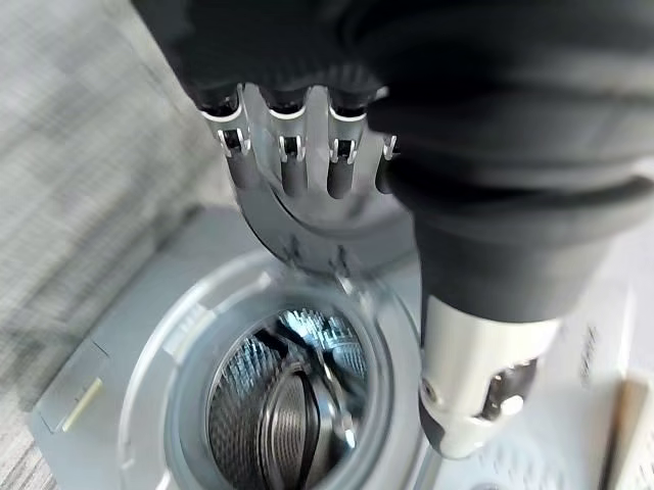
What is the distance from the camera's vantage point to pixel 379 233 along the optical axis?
1.392 ft

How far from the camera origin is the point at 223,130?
13.7 centimetres

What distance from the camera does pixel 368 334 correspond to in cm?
43.7

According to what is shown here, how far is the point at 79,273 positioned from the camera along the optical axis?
574 mm

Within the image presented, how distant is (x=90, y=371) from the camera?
544mm

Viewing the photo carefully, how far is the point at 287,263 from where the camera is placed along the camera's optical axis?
1.725 ft

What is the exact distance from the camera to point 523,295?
6.0 cm

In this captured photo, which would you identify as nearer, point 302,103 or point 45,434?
point 302,103

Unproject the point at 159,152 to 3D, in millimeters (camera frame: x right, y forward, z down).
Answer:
(-341, 628, -220)

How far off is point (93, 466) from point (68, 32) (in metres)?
0.649

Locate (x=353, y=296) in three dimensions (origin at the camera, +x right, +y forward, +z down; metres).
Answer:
(0.029, 0.463, 0.048)

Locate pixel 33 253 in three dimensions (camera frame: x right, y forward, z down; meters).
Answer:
(-0.489, 0.516, -0.017)

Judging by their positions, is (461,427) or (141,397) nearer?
(461,427)

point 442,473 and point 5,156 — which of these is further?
point 5,156

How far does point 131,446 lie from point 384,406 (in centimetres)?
36.9

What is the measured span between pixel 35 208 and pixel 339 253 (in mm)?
491

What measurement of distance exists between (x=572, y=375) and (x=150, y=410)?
1.803 ft

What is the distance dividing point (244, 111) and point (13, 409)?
0.731m

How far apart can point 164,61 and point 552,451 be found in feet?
2.668

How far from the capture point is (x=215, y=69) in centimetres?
7.8

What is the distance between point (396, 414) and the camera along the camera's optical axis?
36.6 centimetres

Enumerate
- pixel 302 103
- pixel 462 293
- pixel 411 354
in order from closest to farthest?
pixel 462 293 < pixel 302 103 < pixel 411 354

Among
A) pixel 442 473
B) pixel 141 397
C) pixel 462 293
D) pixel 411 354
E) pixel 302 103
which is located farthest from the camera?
pixel 141 397
